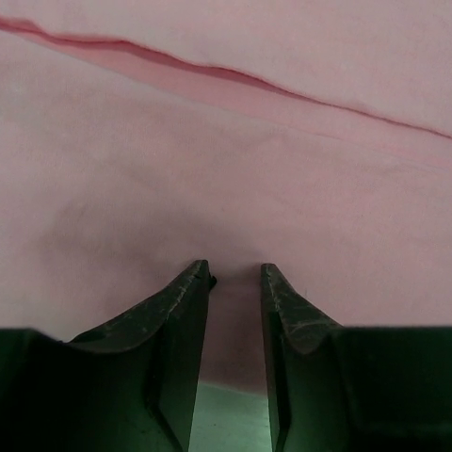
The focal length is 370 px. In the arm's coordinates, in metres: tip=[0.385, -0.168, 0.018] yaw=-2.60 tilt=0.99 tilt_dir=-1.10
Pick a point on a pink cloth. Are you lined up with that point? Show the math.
Pink cloth: pixel (99, 179)
Going straight down, the gripper lands at: (232, 271)
Offset right in the picture ≈ -0.055 m
Offset up in the picture ≈ 0.037 m
Picture right, in the arm's axes = (cos(yaw), sin(yaw)) = (cos(-2.60), sin(-2.60)) = (-0.857, -0.516)
Picture up, in the arm's axes = (-sin(yaw), cos(yaw)) = (0.516, -0.857)
Move = offset right × picture right + offset up × picture up = -0.055 × (-0.857, -0.516) + 0.037 × (0.516, -0.857) = (0.066, -0.003) m
Target = tip + move = (0.385, -0.168) + (0.066, -0.003) = (0.451, -0.171) m
Distance to move = √(0.066² + (-0.003)²) = 0.066 m
Lined up (within 0.02 m)? 0.066 ≥ 0.02, so no
